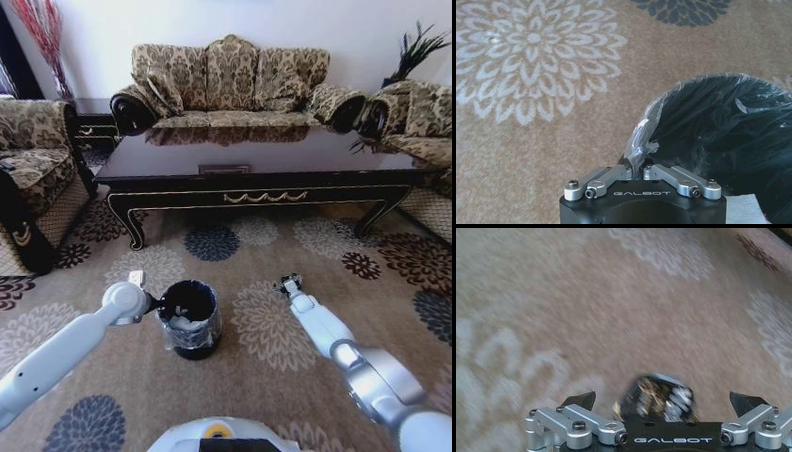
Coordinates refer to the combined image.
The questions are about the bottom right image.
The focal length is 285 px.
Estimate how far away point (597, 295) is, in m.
0.38
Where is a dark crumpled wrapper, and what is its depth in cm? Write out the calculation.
Location: (654, 394)
Edge pixels: (621, 398), (693, 398)
Apparent size = 693 − 621 = 72 px
True size ≈ 7.0 cm
Distance from the camera = focal length × true size / apparent size = 285 × 7.0 / 72 = 27.7 cm
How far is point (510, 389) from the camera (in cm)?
23.5
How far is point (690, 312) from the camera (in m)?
0.48
